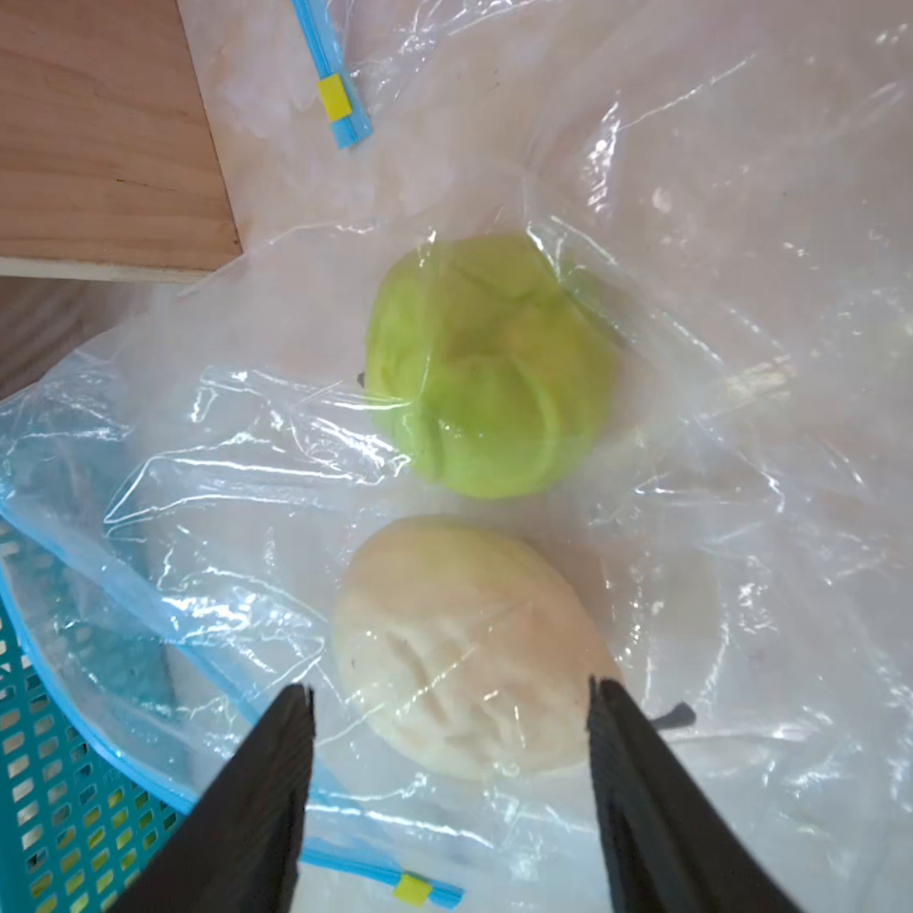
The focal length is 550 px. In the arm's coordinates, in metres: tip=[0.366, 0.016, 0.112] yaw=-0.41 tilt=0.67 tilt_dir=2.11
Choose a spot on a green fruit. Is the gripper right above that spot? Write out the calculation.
Green fruit: pixel (492, 361)
Where the gripper would land: (617, 545)
Offset right in the image ≈ -0.014 m
Offset up in the image ≈ 0.056 m
Image right, in the arm's axes = (cos(yaw), sin(yaw)) = (cos(-0.41), sin(-0.41)) = (0.917, -0.399)
Image up, in the arm's axes = (-sin(yaw), cos(yaw)) = (0.399, 0.917)
Move = offset right × image right + offset up × image up = -0.014 × (0.917, -0.399) + 0.056 × (0.399, 0.917) = (0.010, 0.057) m
Goal = tip + move = (0.366, 0.016) + (0.010, 0.057) = (0.376, 0.073) m
Length of the move = √(0.010² + 0.057²) = 0.058 m
Lined up (within 0.02 m)? 0.058 ≥ 0.02, so no
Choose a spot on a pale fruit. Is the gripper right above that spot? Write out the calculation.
Pale fruit: pixel (470, 650)
Where the gripper would land: (617, 545)
Offset right in the image ≈ -0.020 m
Offset up in the image ≈ -0.013 m
Image right, in the arm's axes = (cos(yaw), sin(yaw)) = (cos(-0.41), sin(-0.41)) = (0.917, -0.399)
Image up, in the arm's axes = (-sin(yaw), cos(yaw)) = (0.399, 0.917)
Move = offset right × image right + offset up × image up = -0.020 × (0.917, -0.399) + (-0.013) × (0.399, 0.917) = (-0.024, -0.004) m
Goal = tip + move = (0.366, 0.016) + (-0.024, -0.004) = (0.342, 0.012) m
Length of the move = √((-0.024)² + (-0.004)²) = 0.024 m
Lined up (within 0.02 m)? 0.024 ≥ 0.02, so no
